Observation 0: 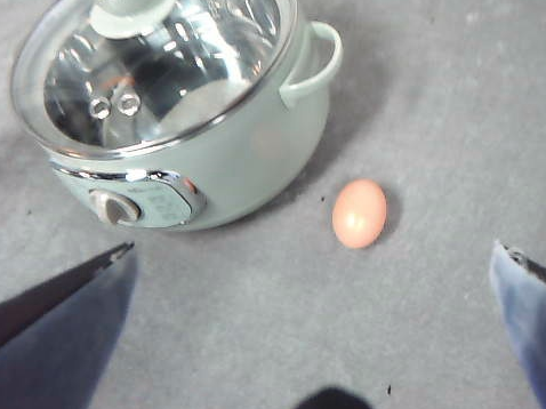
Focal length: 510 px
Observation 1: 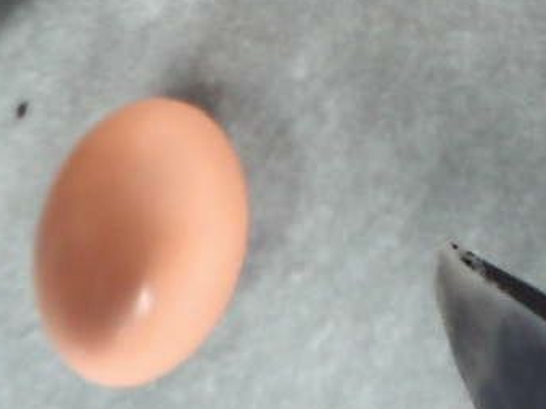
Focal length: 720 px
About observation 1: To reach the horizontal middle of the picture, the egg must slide right.
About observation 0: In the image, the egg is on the right.
